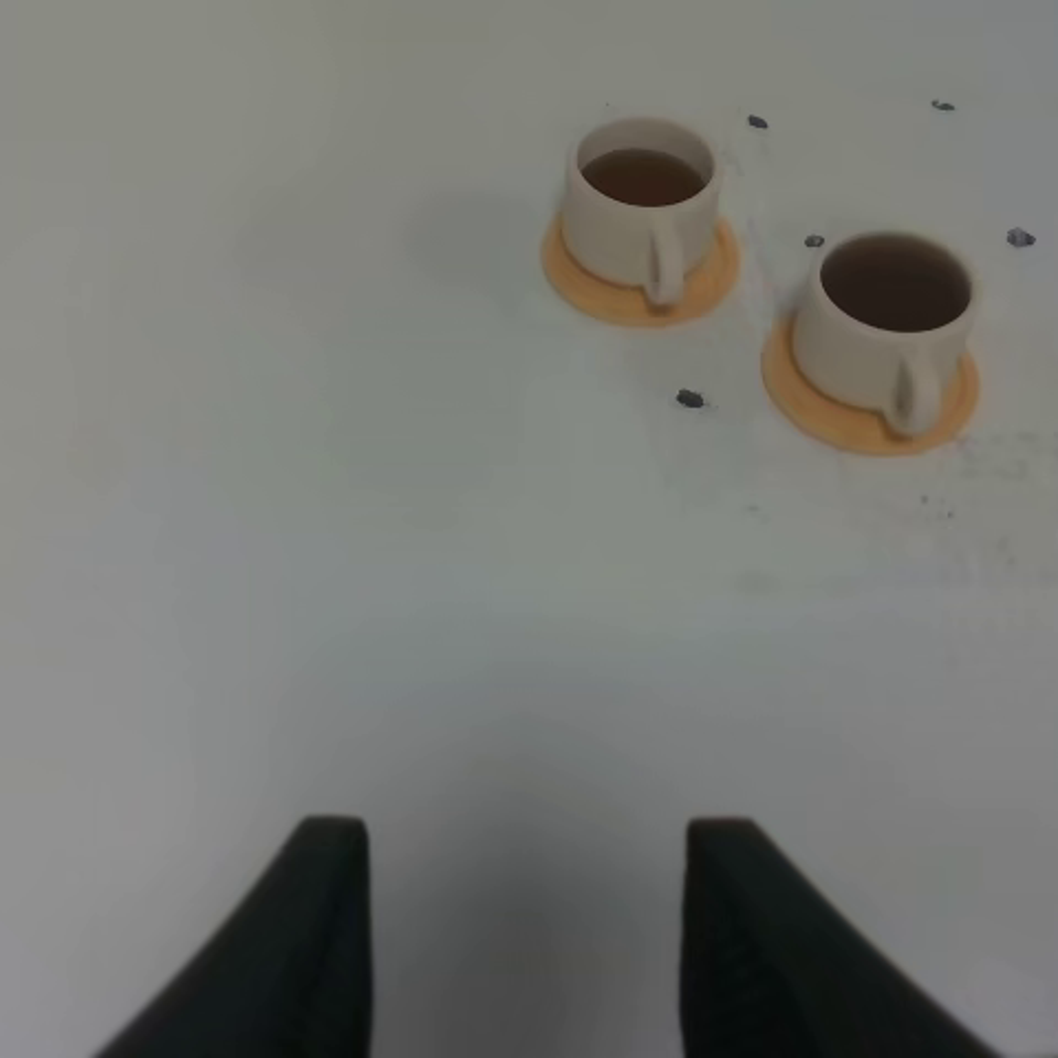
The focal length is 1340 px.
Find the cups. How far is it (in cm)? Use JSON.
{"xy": [644, 199], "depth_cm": 52.1}
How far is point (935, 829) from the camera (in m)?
0.386
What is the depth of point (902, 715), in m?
0.410
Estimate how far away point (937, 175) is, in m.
0.571
